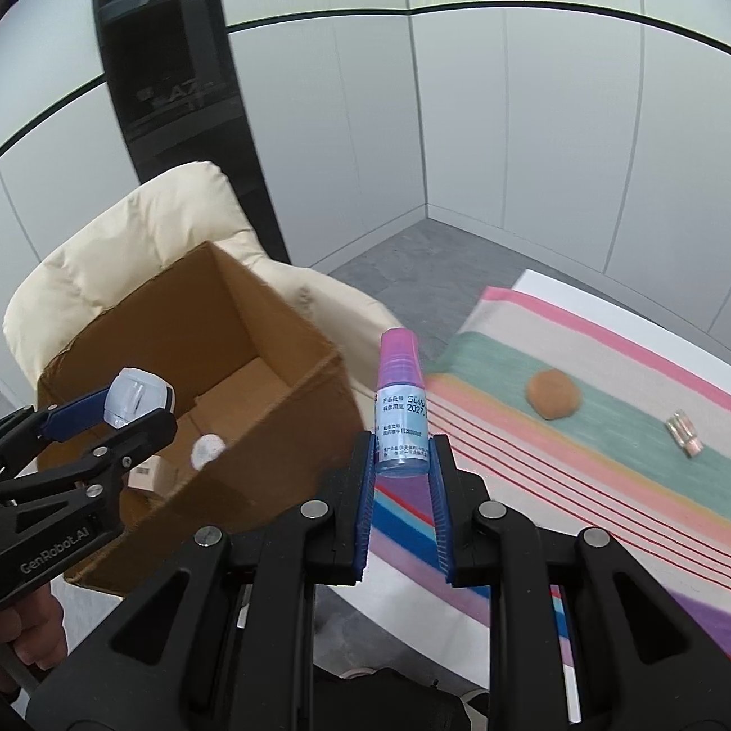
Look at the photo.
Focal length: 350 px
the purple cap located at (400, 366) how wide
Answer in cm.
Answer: about 1.5 cm
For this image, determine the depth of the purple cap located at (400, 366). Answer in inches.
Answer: about 5.2 in
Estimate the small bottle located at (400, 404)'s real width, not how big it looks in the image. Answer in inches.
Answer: about 0.7 in
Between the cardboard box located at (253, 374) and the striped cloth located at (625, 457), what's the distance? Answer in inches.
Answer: about 20.5 in
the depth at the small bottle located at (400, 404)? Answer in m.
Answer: about 0.120 m
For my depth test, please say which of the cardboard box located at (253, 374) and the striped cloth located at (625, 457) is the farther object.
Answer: the cardboard box
